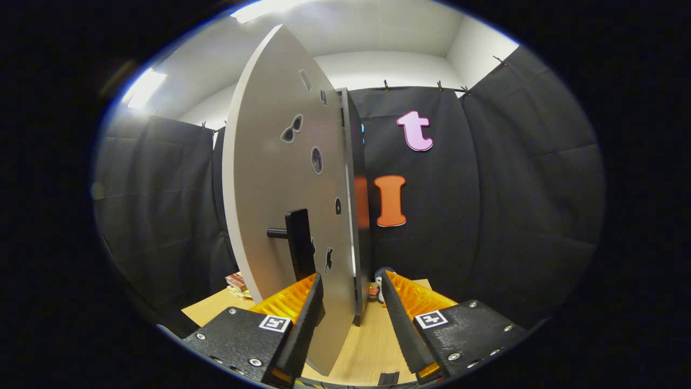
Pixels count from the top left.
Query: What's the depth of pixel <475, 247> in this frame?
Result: around 1021 mm
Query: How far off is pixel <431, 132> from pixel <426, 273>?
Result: around 1156 mm
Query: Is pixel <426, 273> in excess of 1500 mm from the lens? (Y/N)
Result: N
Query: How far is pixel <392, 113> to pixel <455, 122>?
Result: around 487 mm
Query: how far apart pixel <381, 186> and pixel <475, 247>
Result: around 876 mm
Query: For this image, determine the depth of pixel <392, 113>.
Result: around 1106 mm
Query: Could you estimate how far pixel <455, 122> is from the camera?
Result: around 1008 mm
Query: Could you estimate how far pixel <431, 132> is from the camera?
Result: around 1058 mm
